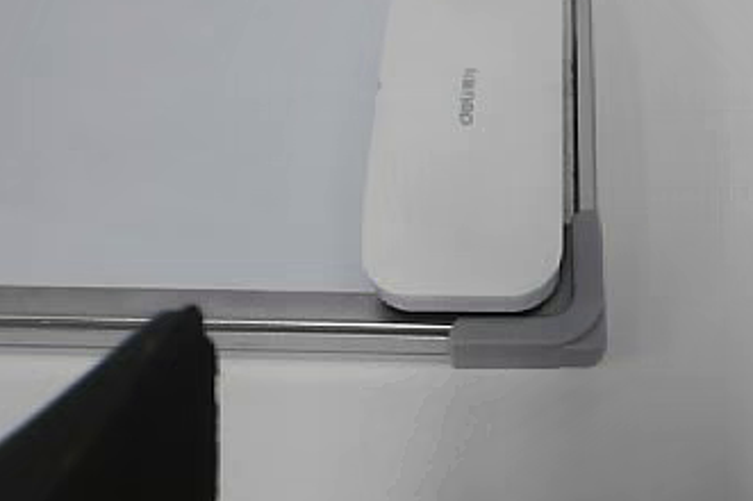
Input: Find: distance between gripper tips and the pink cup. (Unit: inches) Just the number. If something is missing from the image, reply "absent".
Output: absent
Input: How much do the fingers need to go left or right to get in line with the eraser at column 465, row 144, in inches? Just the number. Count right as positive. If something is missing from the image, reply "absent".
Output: -0.3
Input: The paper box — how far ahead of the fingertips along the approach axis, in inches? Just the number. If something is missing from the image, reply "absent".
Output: absent
